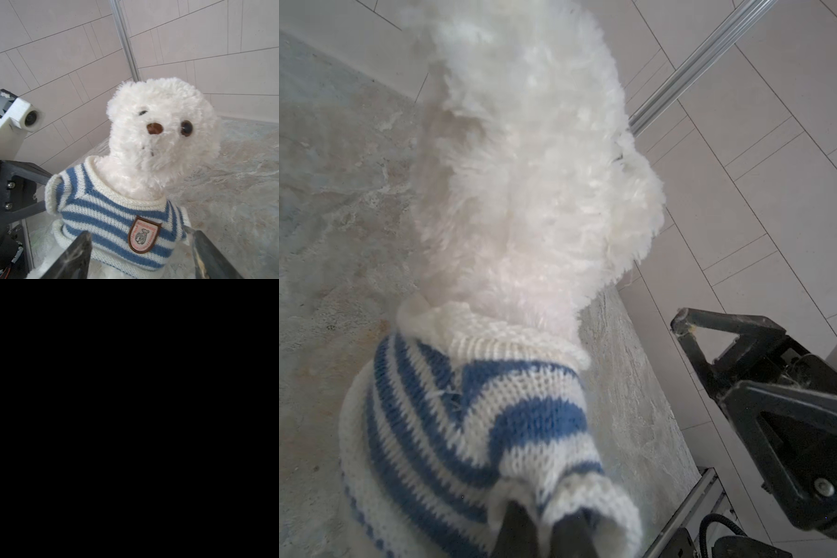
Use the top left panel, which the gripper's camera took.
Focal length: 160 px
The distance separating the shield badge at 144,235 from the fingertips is 69mm.
